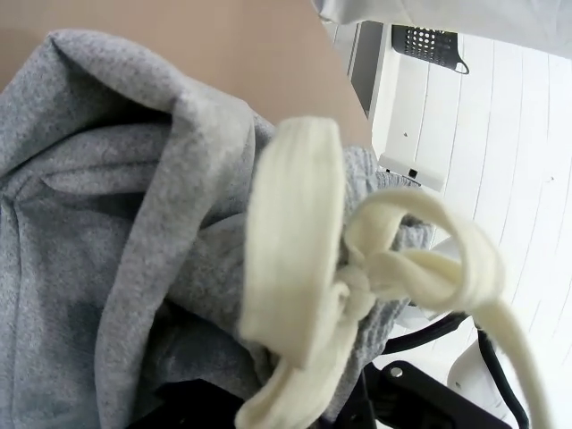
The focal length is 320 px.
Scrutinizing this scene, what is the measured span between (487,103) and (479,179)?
39.8 centimetres

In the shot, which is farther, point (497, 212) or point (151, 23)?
point (497, 212)

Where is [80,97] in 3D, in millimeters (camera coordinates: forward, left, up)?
(72, 56, 33)

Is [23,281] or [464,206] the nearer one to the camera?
[23,281]

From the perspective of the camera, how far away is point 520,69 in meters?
1.257

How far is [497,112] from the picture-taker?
1336mm

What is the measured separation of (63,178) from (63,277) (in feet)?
0.122

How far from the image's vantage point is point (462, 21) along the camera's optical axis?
0.253 m

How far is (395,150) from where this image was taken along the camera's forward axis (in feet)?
4.961

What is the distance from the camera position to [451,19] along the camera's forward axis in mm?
255

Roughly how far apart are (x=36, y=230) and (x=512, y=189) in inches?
70.35

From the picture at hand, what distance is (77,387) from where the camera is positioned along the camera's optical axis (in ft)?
0.292

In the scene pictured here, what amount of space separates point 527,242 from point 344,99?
5.137 ft

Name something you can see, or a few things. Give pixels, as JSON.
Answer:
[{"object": "black mesh basket", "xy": [428, 43]}, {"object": "knotted whitish drawstring", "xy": [357, 269]}]

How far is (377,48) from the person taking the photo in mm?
740

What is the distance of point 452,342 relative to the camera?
4.914ft

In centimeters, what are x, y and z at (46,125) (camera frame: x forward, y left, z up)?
(6.8, 6.4, 2.5)

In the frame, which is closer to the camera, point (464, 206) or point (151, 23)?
point (151, 23)
